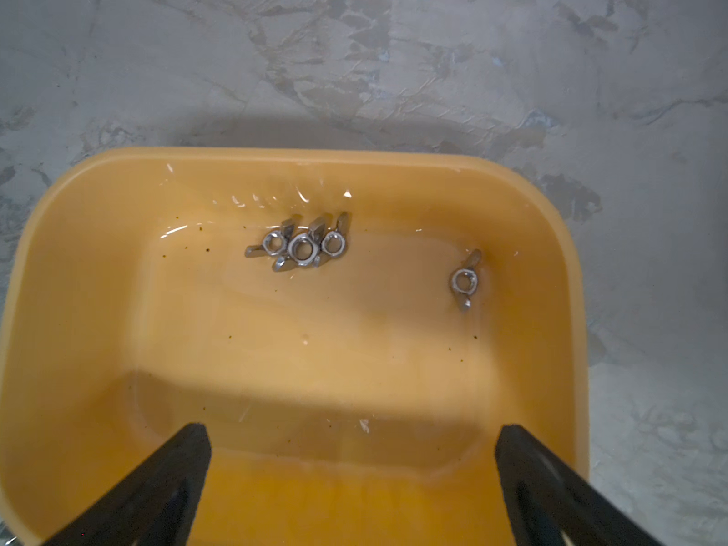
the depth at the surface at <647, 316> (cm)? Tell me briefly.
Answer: Estimated at 19.1cm.
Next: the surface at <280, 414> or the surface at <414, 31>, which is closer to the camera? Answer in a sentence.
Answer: The closer one is the surface at <280, 414>.
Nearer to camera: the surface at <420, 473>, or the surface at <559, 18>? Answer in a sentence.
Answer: The nearer one is the surface at <420, 473>.
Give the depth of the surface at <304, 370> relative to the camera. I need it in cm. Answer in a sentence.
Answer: I'd estimate 18.9cm.
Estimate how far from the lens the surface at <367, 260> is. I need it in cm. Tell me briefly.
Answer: Depth: 19.7cm.
